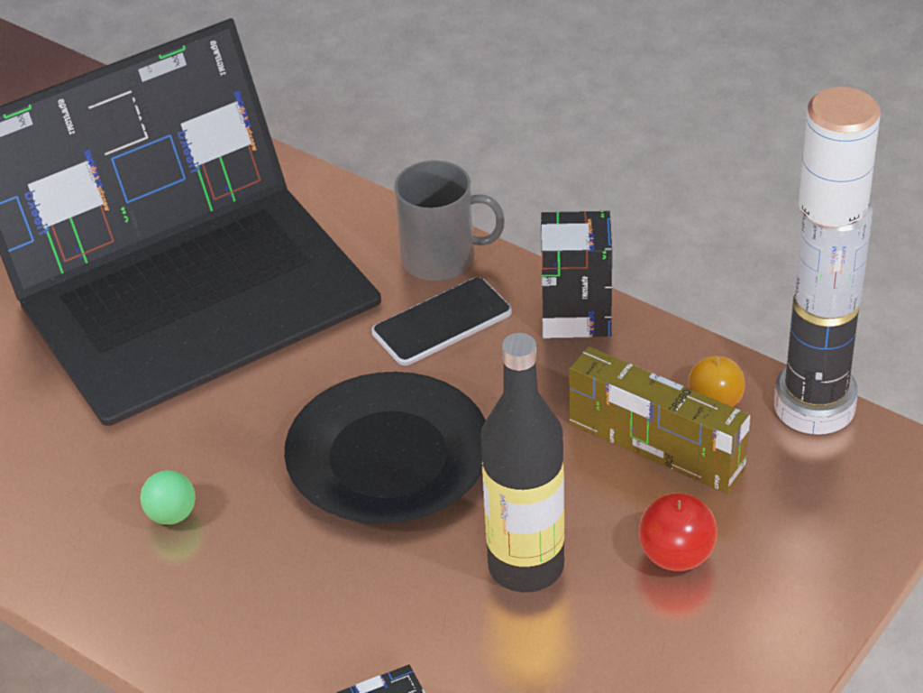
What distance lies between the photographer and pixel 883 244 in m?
3.55

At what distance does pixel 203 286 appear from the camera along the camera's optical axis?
2.31 meters

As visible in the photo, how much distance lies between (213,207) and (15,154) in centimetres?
24.4

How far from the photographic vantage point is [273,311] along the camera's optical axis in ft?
7.48

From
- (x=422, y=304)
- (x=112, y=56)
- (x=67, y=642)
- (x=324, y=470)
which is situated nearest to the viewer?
(x=67, y=642)

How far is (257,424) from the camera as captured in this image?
217.3cm

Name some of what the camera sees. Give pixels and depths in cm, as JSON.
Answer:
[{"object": "ball", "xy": [168, 497], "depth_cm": 204.0}, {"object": "mug", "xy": [439, 219], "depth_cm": 225.9}]

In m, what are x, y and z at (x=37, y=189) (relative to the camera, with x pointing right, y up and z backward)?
(-0.476, 0.176, -2.293)

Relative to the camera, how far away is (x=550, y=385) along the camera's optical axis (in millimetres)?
2195

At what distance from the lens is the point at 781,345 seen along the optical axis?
133.16 inches

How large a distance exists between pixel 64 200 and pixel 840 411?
894 mm

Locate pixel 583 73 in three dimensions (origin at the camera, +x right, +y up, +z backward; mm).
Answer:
(235, 525, -3935)

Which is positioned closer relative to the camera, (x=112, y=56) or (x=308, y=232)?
(x=308, y=232)

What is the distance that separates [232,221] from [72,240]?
189 millimetres

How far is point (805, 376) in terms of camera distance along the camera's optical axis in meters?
2.08

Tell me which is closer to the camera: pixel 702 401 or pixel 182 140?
pixel 702 401

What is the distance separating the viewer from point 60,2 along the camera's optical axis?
13.721ft

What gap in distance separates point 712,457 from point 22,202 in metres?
0.83
